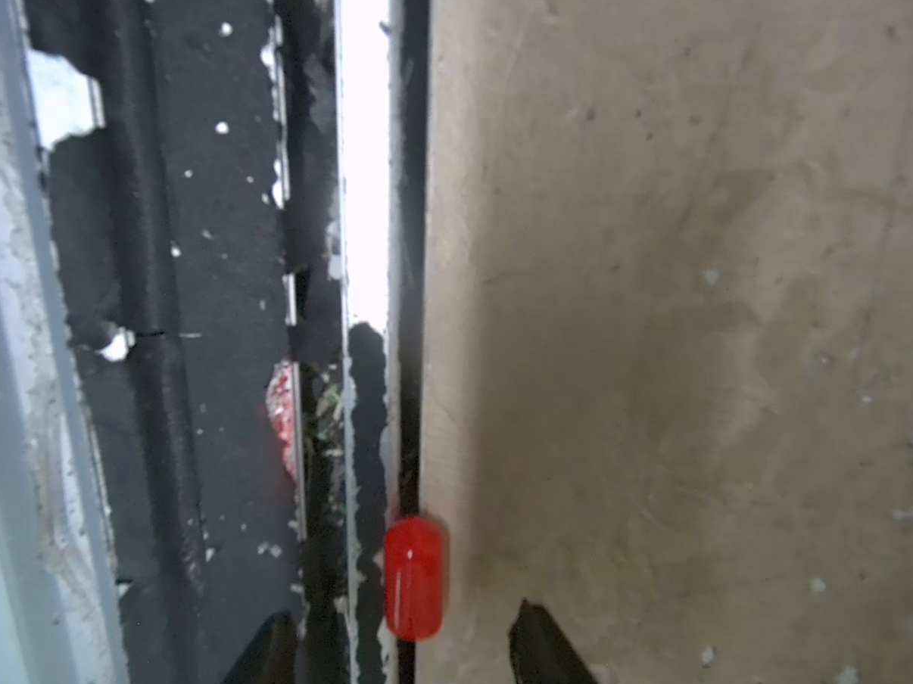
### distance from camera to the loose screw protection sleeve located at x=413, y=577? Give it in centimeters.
The loose screw protection sleeve located at x=413, y=577 is at a depth of 10.2 centimeters.

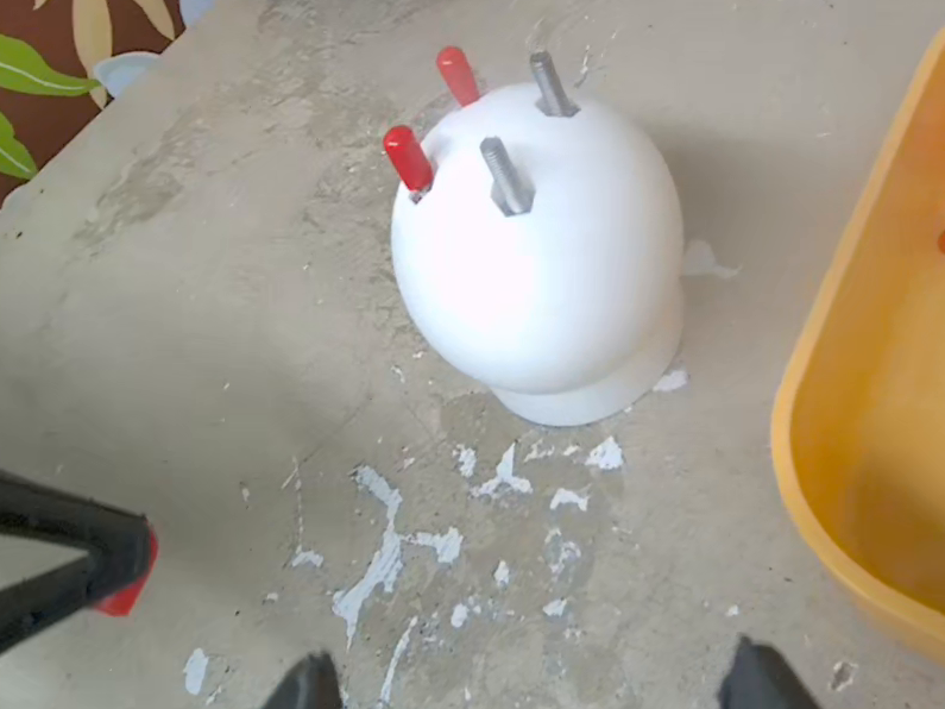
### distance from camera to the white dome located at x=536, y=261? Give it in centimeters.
The white dome located at x=536, y=261 is at a depth of 27.3 centimeters.

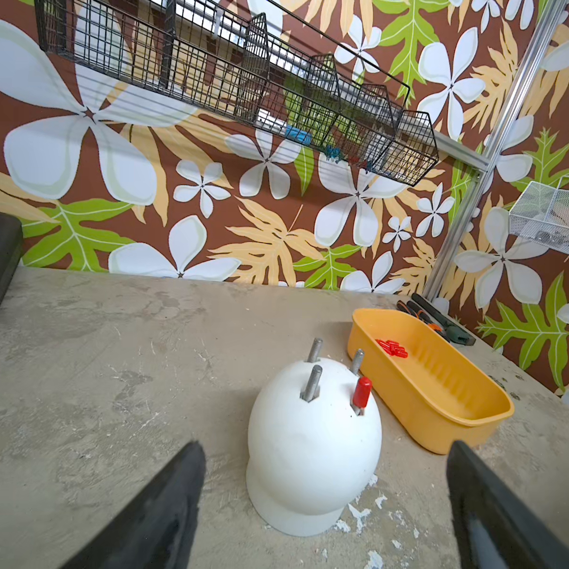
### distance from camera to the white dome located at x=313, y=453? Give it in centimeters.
The white dome located at x=313, y=453 is at a depth of 23.2 centimeters.

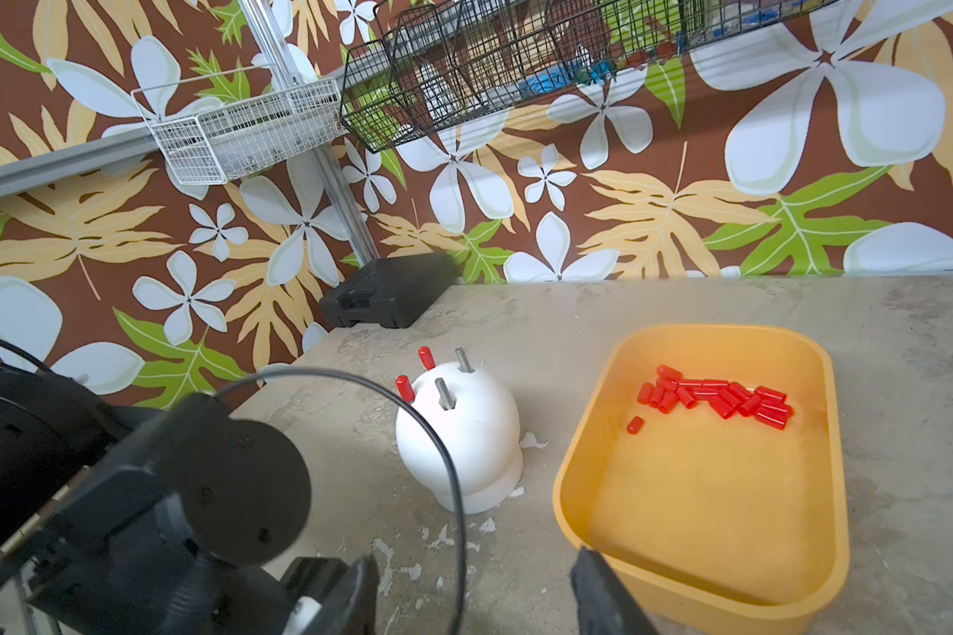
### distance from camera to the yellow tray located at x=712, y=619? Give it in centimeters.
The yellow tray located at x=712, y=619 is at a depth of 22.7 centimeters.

